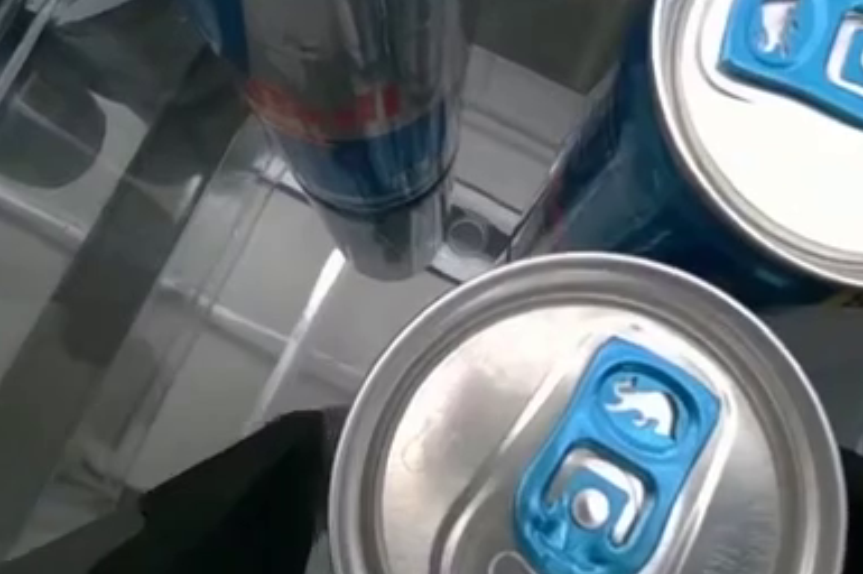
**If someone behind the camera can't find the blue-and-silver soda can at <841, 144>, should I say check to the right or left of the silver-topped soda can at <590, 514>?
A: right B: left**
A

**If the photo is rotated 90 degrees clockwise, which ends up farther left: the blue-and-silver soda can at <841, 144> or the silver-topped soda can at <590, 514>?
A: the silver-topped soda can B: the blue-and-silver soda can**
A

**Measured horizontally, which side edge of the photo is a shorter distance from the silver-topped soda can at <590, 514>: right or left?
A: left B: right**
B

